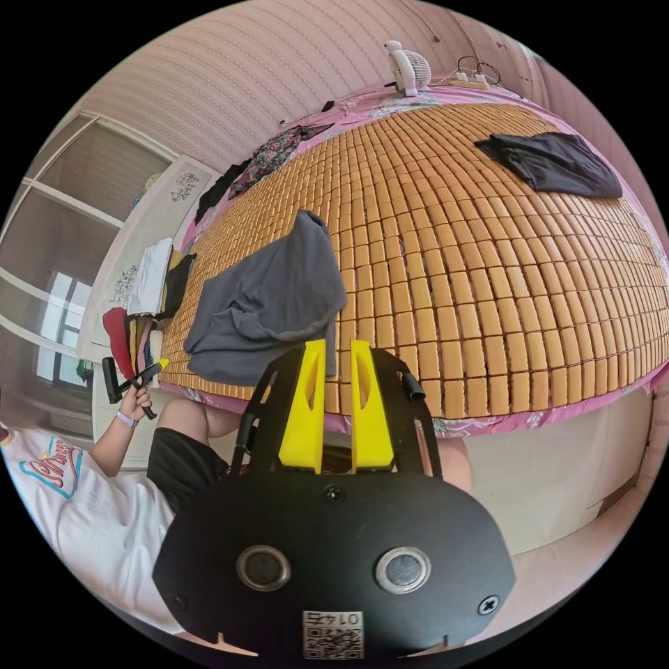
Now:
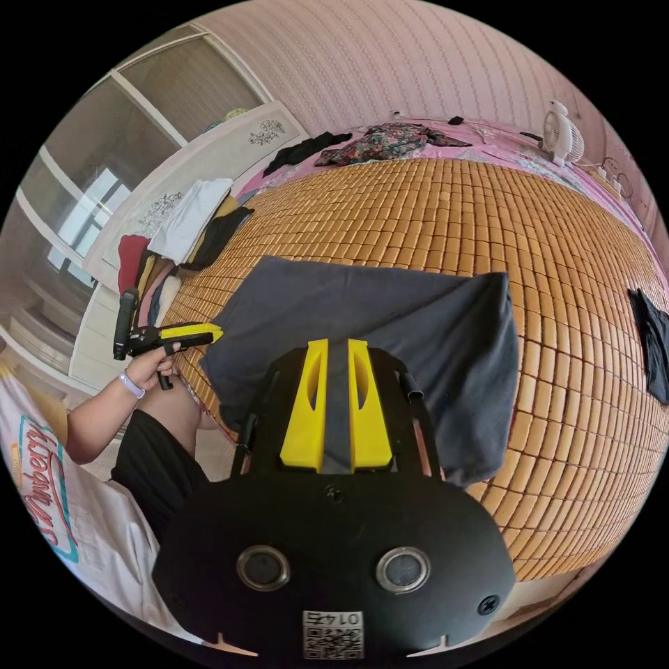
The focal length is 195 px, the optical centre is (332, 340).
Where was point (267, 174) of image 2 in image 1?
[198, 221]
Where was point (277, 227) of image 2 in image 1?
[214, 256]
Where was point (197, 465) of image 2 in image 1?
[213, 452]
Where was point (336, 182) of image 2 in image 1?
[244, 206]
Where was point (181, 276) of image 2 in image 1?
[161, 327]
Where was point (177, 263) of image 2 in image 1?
[154, 315]
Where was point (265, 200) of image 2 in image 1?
[202, 242]
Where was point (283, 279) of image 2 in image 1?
[223, 284]
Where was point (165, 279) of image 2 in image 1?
[149, 334]
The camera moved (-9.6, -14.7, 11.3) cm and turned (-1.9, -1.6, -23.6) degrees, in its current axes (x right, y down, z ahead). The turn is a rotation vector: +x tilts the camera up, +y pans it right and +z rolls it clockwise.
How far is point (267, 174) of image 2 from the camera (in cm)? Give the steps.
Match in image 1: (198, 221)
Lens distortion: too large to triangulate
Depth ≈ 92.3 cm
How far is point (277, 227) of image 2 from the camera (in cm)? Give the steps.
Match in image 1: (214, 256)
Lens distortion: too large to triangulate
Depth ≈ 44.9 cm
